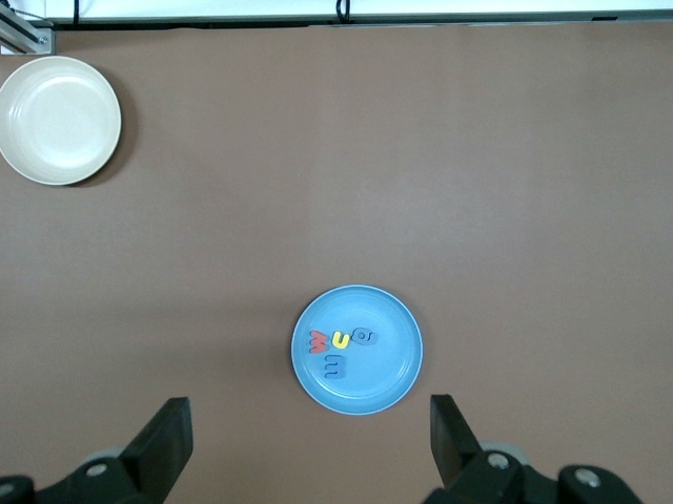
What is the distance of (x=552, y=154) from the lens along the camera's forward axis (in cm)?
63.1

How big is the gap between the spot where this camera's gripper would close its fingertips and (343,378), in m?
0.487

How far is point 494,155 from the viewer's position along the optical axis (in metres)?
0.633

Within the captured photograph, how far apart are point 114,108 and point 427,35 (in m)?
0.508

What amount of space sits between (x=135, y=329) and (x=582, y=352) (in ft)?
2.314

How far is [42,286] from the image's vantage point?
2.134 ft

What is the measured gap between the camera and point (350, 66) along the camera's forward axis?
640 mm

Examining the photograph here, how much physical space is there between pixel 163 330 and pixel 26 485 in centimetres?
58.8

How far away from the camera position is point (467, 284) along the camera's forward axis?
634 mm

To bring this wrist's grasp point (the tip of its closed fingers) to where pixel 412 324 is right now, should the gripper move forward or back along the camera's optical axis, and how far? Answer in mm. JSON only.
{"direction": "forward", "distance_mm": 452}

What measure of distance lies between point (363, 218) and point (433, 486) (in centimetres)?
43.6

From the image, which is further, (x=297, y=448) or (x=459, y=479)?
(x=297, y=448)

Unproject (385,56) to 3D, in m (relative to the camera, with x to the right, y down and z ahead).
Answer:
(0.073, -0.312, 0.639)

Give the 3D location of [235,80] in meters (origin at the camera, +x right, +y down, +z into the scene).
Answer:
(-0.165, -0.276, 0.644)

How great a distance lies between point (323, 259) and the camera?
2.098 feet

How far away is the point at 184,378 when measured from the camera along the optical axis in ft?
2.115

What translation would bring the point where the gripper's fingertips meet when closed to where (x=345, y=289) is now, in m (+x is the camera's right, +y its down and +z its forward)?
(0.021, -0.005, 0.457)

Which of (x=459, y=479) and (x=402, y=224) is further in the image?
(x=402, y=224)

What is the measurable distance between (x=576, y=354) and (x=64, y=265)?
2.705 ft

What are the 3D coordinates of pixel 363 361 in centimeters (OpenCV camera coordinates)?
(3.8, 16.8, 63.2)

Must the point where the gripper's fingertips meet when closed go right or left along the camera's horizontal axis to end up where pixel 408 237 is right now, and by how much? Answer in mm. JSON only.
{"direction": "right", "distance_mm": 120}

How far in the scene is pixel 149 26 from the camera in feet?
2.153

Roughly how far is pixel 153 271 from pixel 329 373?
0.324m

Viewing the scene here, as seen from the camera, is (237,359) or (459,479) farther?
(237,359)

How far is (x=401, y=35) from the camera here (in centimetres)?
63.8
